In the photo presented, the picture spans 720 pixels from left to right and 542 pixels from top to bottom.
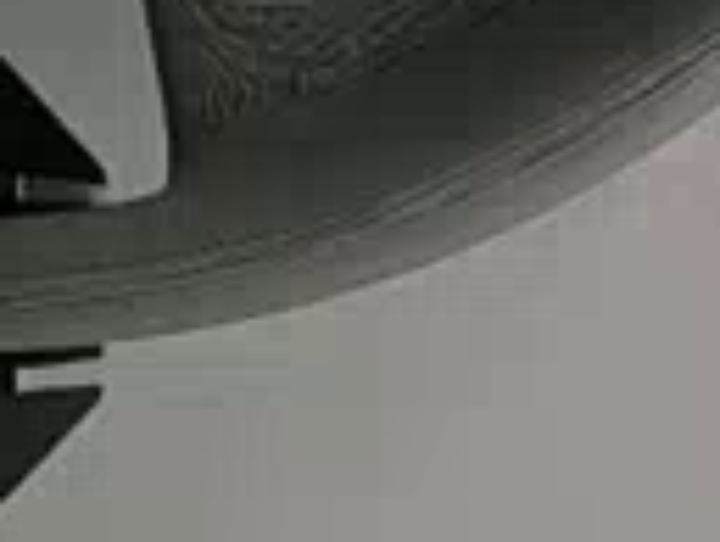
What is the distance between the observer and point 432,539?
0.778 ft

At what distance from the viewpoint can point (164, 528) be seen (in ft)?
0.802

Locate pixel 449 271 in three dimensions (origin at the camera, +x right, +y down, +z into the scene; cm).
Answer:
(1.8, 0.0, 23.2)

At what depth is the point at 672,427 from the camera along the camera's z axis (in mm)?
228

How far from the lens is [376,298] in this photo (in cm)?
23.4

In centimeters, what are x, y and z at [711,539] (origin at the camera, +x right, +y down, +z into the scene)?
(6.9, 5.3, 22.9)

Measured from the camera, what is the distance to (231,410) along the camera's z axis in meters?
0.240

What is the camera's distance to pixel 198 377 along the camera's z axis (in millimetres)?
241

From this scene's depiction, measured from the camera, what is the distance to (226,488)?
0.242 m

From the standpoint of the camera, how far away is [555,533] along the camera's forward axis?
0.233 metres

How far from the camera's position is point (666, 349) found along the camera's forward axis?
227 mm
